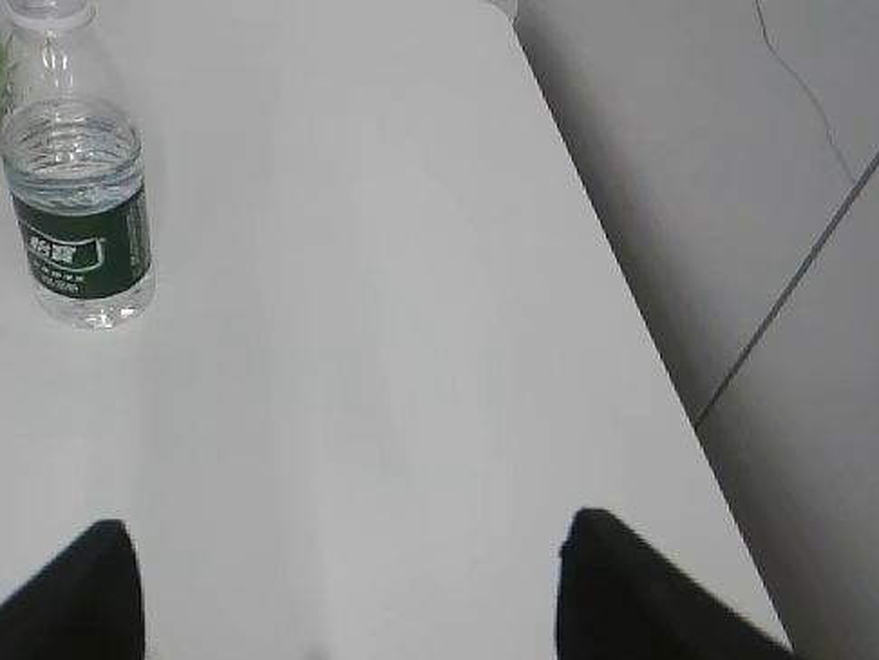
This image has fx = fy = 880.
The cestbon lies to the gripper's left.
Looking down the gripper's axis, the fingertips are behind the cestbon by 296 millimeters.
